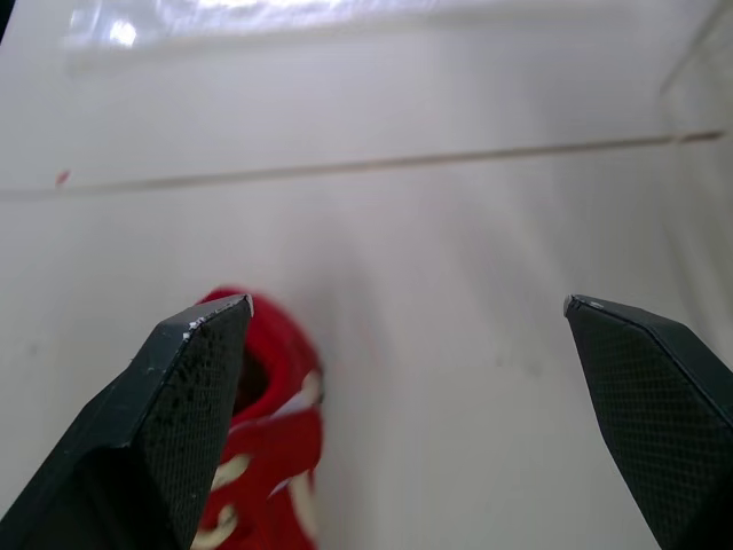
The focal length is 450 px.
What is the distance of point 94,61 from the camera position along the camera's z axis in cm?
24.8

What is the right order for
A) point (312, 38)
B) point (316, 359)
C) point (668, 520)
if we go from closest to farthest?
point (668, 520), point (316, 359), point (312, 38)

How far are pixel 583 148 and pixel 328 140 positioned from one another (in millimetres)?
124

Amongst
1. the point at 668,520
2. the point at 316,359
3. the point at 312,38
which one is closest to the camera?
the point at 668,520

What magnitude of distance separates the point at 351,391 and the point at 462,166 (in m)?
0.116

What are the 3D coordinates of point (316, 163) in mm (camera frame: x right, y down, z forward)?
(-25, -54, 217)

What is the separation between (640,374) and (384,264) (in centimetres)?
13.0

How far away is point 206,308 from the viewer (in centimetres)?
8.8

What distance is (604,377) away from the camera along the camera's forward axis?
0.085m

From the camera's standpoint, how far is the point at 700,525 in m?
0.061

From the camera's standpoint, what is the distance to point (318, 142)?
22.2 cm

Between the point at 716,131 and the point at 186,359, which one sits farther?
the point at 716,131

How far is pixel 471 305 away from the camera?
18.7 cm

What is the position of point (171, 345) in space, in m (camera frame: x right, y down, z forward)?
(-0.031, 0.011, 0.070)

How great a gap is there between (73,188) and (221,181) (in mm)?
74

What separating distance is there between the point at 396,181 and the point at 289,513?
0.473 feet

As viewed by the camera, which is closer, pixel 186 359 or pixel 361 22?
pixel 186 359

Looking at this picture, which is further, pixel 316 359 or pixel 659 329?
pixel 316 359

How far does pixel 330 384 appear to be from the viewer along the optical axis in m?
0.175

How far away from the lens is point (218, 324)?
8.0 centimetres

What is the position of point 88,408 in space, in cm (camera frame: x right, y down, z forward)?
(-3.9, 1.8, 6.2)

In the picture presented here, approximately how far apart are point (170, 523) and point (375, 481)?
0.335 feet

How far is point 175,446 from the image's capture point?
0.215 ft
